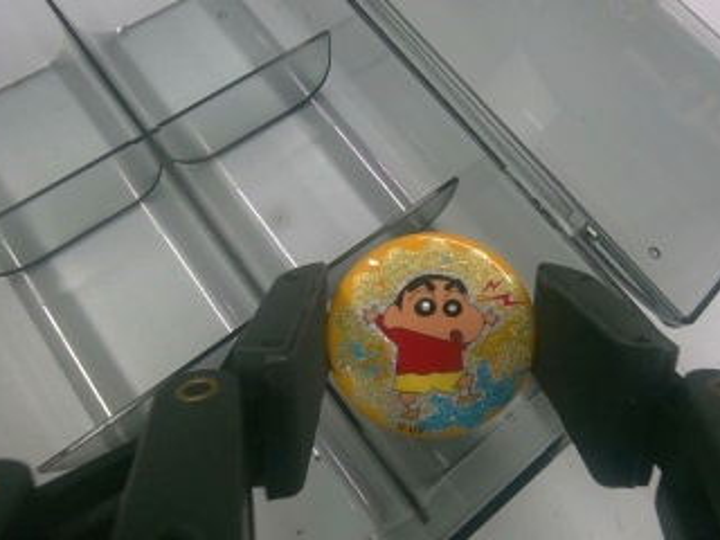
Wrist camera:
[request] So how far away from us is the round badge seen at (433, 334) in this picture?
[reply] 8.4 cm
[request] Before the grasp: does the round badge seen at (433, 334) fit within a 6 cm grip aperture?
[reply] yes
